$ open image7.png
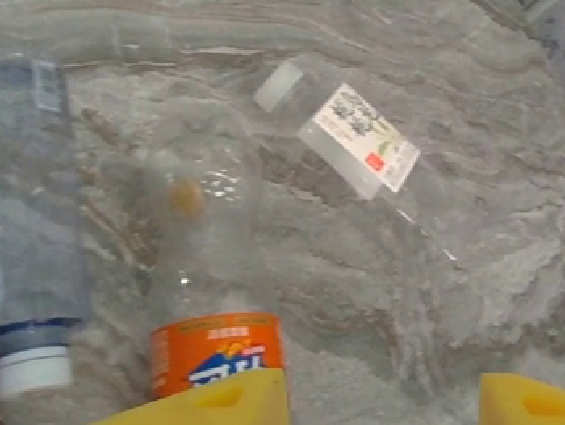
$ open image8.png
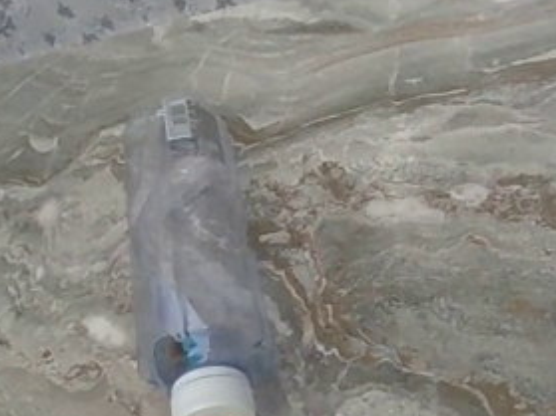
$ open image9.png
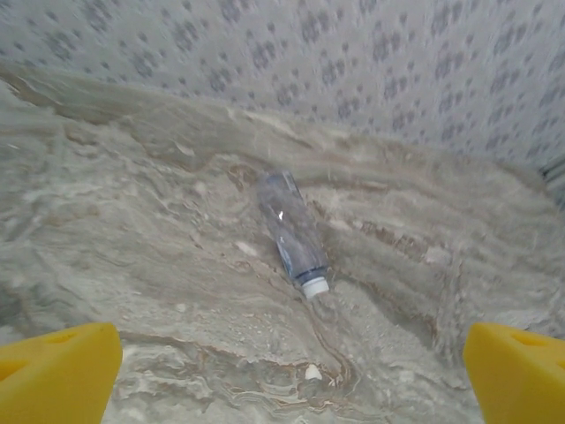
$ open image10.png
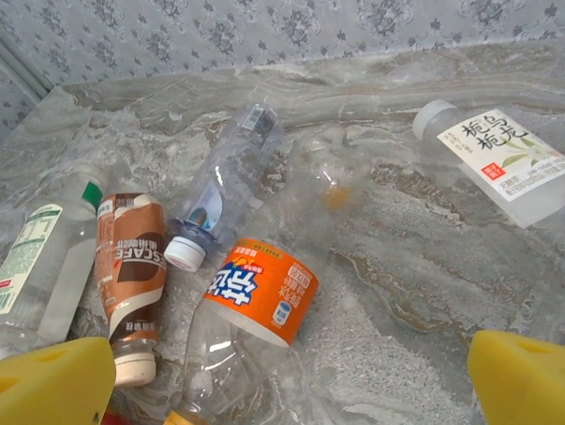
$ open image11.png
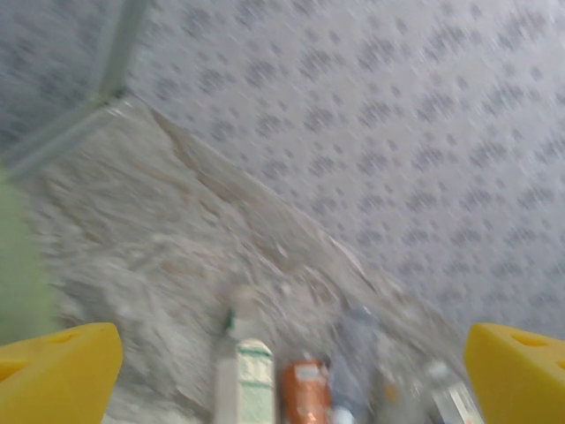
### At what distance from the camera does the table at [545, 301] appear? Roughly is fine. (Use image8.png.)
31 centimeters

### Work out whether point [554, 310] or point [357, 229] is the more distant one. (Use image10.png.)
point [357, 229]

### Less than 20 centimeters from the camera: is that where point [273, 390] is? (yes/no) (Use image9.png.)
no

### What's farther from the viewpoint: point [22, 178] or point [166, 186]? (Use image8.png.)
point [22, 178]

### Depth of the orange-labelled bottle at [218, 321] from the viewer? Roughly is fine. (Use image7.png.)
33 centimeters

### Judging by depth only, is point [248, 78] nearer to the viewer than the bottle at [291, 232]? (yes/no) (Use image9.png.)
no

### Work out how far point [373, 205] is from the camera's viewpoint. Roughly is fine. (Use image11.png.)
64 centimeters

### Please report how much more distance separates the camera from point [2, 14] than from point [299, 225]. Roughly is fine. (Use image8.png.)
22 centimeters

